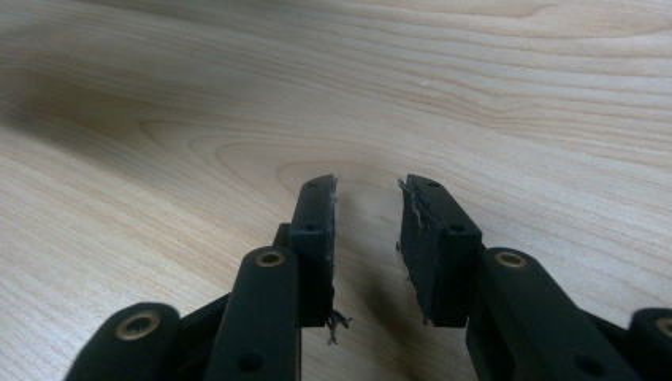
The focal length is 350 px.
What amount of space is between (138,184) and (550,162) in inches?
6.22

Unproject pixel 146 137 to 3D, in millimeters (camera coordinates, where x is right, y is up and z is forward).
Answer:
(-85, 24, 155)

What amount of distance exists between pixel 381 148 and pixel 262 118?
0.055m

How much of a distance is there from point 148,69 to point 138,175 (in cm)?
7.1

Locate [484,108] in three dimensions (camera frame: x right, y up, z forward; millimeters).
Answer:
(59, 32, 137)

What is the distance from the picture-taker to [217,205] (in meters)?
0.130

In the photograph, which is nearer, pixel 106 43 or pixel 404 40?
pixel 404 40

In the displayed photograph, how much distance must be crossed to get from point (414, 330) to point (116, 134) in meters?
0.153

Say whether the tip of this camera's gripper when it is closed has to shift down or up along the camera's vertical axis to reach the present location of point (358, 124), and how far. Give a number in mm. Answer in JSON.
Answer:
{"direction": "up", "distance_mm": 33}

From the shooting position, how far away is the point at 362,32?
0.564ft

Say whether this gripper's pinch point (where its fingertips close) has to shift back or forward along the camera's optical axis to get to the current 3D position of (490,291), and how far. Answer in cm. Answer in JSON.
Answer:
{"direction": "back", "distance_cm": 4.8}

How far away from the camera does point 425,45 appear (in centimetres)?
16.1

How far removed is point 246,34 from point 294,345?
17.8 cm

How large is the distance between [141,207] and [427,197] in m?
0.111

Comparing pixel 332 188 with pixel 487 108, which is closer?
pixel 332 188

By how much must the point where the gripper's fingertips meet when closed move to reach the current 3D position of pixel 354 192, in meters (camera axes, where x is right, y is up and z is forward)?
(-0.002, 0.006, 0.013)

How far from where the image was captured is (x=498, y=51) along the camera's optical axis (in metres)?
0.152

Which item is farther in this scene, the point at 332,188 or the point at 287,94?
the point at 287,94

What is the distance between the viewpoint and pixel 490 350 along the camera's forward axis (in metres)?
0.067

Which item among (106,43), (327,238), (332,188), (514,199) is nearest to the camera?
(327,238)

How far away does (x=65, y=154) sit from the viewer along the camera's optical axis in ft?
0.512

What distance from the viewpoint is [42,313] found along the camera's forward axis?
0.117 m

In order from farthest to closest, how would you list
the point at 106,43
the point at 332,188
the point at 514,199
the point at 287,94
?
the point at 106,43 > the point at 287,94 > the point at 514,199 > the point at 332,188

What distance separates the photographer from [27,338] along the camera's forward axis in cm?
11.2

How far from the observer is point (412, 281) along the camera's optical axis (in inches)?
3.89

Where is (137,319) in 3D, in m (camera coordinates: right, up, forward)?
(-0.032, -0.021, 0.055)

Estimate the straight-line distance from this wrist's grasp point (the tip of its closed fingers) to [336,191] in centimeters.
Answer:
1.8
